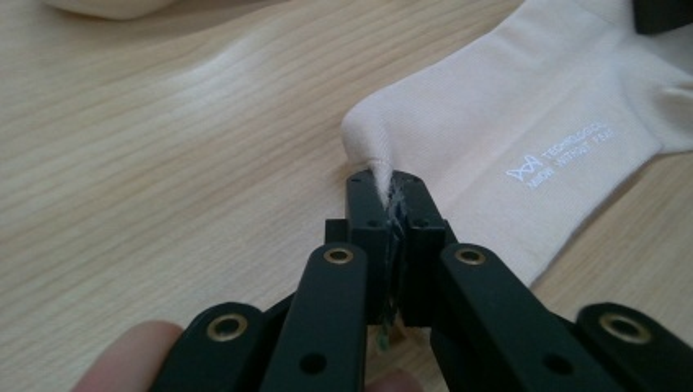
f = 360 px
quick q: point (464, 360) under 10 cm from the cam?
Yes.
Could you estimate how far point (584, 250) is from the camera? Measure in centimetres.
Approx. 11.6 cm.
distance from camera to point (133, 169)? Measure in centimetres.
Approx. 12.0 cm.
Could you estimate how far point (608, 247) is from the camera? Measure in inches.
Approx. 4.6 in.
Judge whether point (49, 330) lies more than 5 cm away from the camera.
Yes.
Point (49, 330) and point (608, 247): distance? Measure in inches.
Approx. 6.7 in.
